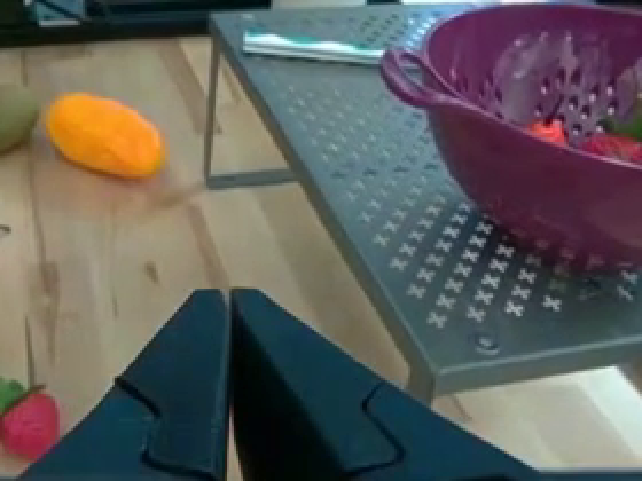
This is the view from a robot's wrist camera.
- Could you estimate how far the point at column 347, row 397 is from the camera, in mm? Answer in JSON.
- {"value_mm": 74}
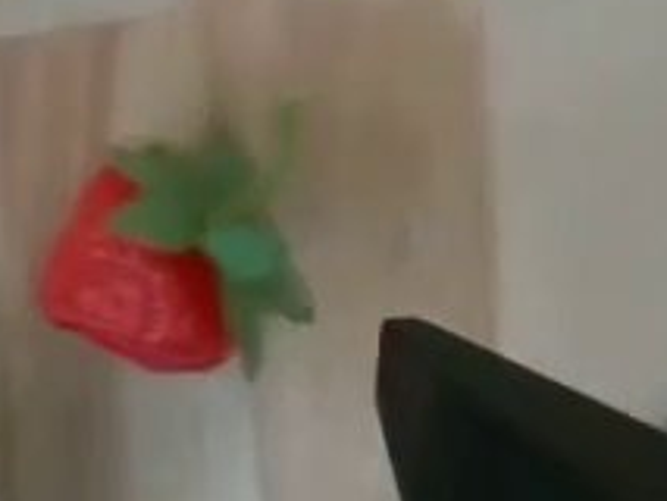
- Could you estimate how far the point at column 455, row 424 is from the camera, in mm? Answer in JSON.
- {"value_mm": 94}
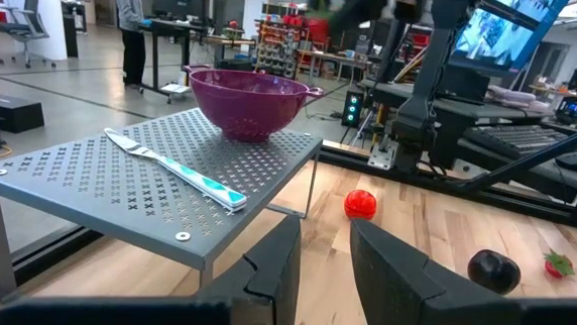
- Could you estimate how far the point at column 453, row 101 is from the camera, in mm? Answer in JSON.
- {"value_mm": 1123}
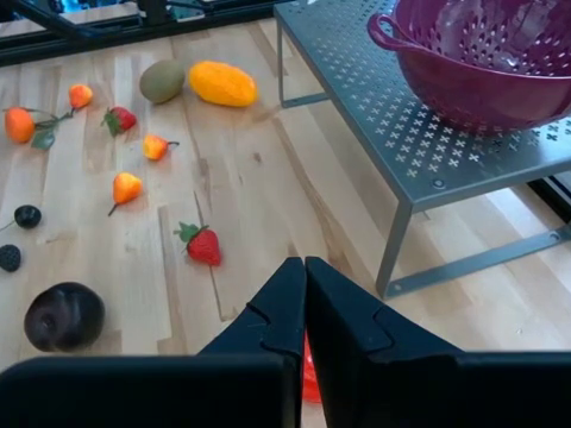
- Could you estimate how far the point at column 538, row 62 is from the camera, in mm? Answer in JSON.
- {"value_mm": 303}
